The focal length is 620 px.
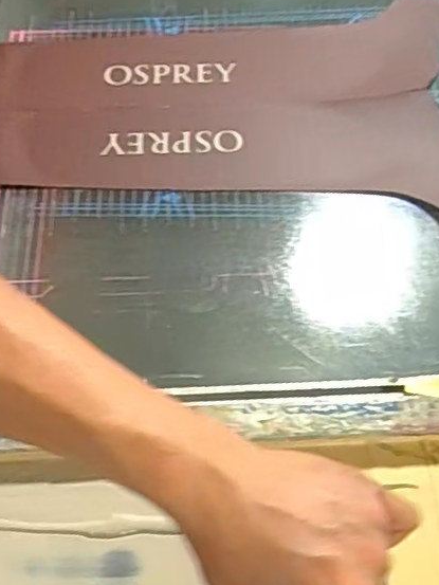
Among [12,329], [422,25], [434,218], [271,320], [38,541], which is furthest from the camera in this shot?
[422,25]

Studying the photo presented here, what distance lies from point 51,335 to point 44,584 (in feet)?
0.69

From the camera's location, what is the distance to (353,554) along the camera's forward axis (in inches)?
10.57

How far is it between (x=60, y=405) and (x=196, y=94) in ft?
1.43

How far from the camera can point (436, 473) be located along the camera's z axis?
0.43 meters

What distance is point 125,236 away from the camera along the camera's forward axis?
539mm

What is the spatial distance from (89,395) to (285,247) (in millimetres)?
294

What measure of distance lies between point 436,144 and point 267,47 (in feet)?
0.68

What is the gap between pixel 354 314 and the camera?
0.50m

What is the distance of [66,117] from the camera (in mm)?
594

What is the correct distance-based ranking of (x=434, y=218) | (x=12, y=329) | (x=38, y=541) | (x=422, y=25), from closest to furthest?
(x=12, y=329) < (x=38, y=541) < (x=434, y=218) < (x=422, y=25)

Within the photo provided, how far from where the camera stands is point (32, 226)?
54.1cm

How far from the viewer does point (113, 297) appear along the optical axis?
0.51 metres

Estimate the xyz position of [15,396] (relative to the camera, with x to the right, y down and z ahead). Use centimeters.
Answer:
(-8.6, 4.4, 26.3)

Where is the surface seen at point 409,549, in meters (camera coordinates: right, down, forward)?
(0.127, 0.171, 0.407)

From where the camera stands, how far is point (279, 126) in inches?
23.39

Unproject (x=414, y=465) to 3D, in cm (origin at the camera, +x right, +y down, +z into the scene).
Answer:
(13.8, 12.3, 43.5)

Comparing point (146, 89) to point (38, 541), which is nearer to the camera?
point (38, 541)

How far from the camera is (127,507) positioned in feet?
1.38

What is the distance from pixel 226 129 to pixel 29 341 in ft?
1.24

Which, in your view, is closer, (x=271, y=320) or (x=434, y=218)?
(x=271, y=320)

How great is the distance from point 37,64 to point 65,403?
0.48 metres
